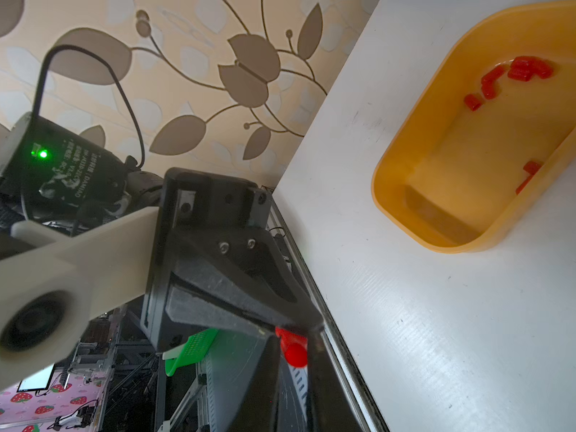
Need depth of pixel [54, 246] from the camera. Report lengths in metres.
0.100

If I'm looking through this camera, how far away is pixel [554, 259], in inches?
9.0

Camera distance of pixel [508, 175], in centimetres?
27.1

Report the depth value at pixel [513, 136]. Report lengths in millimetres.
275

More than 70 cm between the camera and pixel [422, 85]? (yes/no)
No

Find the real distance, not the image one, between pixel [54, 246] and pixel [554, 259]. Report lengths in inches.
14.7

